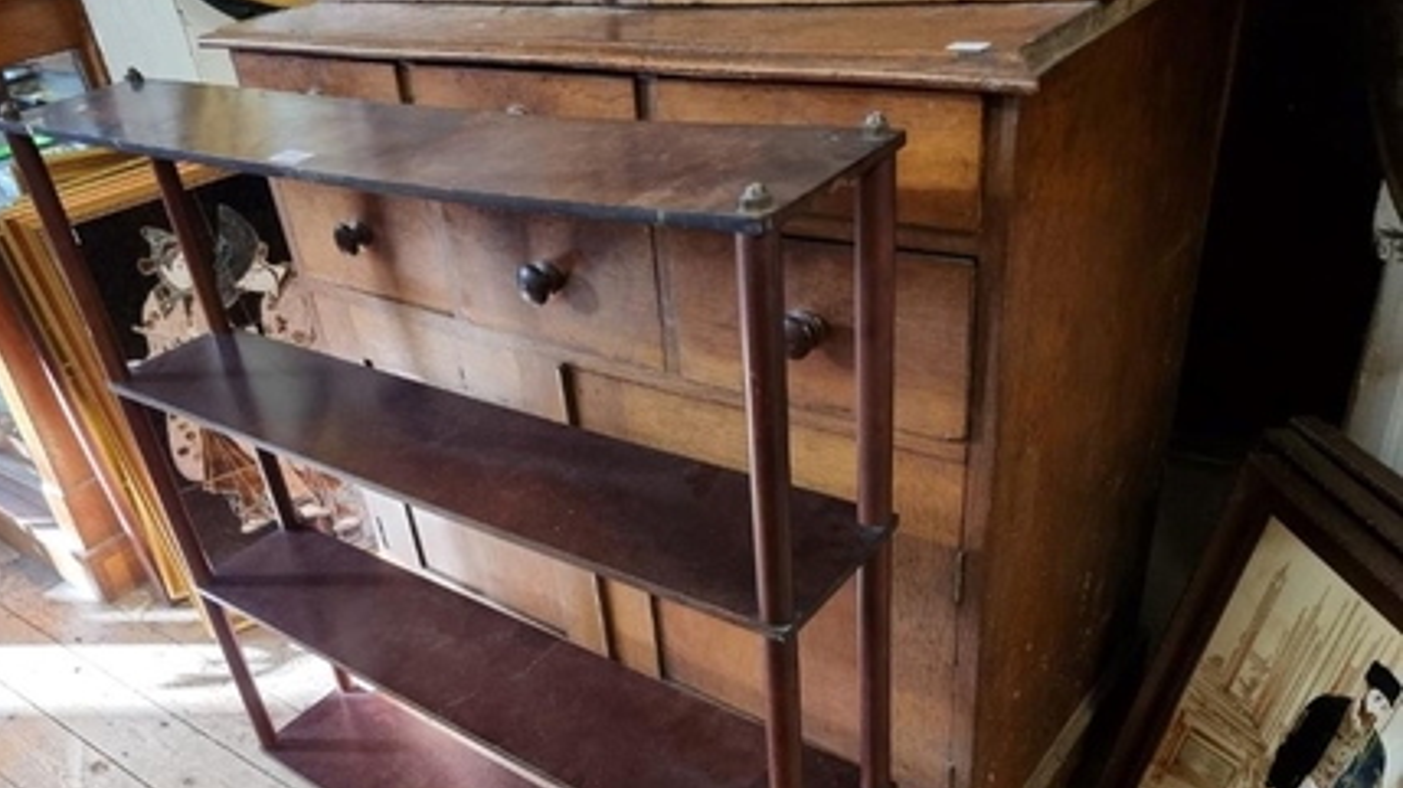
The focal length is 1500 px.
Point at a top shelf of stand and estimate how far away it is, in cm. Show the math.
Position in the image: (472, 155)
Endpoints: (1, 122), (878, 161)
Size in the image = sqrt((878 - 1)**2 + (161 - 122)**2) = 878 px
Actual size ~ 84.0 cm
Depth = focal length * actual size / size in the image = 1500 * 84.0 / 878 = 143.5 cm
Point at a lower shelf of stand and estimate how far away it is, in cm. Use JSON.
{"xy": [547, 707], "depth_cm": 190.6}
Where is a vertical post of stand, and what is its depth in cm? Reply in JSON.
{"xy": [779, 649], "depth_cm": 140.0}
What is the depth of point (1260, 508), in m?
1.737
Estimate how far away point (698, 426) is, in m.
1.742
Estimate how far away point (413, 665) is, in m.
2.018
